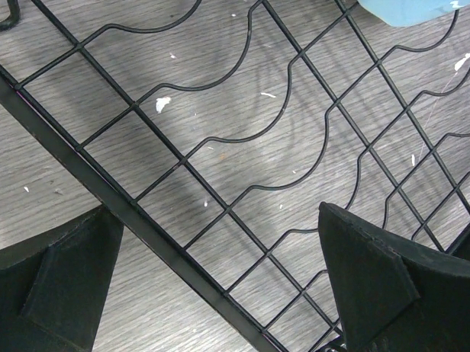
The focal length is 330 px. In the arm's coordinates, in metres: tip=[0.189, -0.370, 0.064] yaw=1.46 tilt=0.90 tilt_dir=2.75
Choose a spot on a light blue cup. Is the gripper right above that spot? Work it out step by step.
Light blue cup: pixel (407, 5)
Where the gripper would land: (194, 200)
Gap right in the picture: about 0.109 m
Gap up in the picture: about 0.110 m
Picture right, in the arm's axes = (cos(yaw), sin(yaw)) = (cos(1.46), sin(1.46)) = (0.111, 0.994)
Picture up, in the arm's axes = (-sin(yaw), cos(yaw)) = (-0.994, 0.111)
Move = gap right * picture right + gap up * picture up = 0.109 * (0.111, 0.994) + 0.110 * (-0.994, 0.111) = (-0.097, 0.121) m
New position = tip + move = (0.189, -0.370) + (-0.097, 0.121) = (0.092, -0.249) m
Distance to move = sqrt((-0.097)^2 + 0.121^2) = 0.155 m
Lined up (within 0.02 m)? 0.155 >= 0.02, so no
